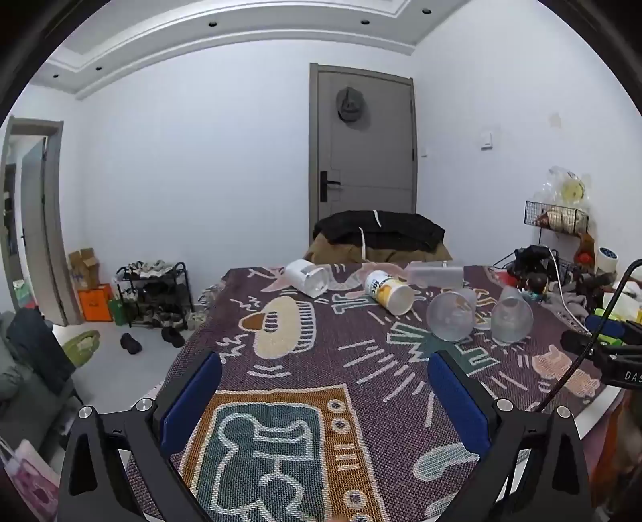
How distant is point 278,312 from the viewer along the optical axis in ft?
1.610

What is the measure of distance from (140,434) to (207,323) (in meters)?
0.353

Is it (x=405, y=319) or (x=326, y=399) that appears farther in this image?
(x=405, y=319)

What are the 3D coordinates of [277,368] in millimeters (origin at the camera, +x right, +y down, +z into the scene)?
(-64, 126, 327)

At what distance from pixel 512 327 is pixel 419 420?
0.916 ft

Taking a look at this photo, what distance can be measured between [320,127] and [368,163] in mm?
468

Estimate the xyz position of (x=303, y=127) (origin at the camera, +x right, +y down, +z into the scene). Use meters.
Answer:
(-0.152, -1.146, 1.611)

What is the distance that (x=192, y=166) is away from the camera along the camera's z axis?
1.577 m

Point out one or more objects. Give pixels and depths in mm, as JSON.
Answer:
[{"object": "paper cup", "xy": [388, 291], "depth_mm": 465}, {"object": "shoe rack", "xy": [154, 293], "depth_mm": 1633}, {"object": "white cup", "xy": [307, 277], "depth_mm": 537}, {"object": "frosted cups", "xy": [451, 315], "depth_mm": 379}]

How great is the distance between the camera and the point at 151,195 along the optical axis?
1.580 meters

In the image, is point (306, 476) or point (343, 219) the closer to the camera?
point (306, 476)

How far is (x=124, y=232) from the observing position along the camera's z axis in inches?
64.05

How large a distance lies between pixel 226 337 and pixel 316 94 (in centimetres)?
189.4

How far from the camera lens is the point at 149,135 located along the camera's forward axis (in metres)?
1.397

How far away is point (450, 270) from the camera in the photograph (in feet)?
1.840

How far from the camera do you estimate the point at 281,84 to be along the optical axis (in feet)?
4.783

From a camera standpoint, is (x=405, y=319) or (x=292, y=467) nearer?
(x=292, y=467)

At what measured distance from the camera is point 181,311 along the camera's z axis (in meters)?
1.710
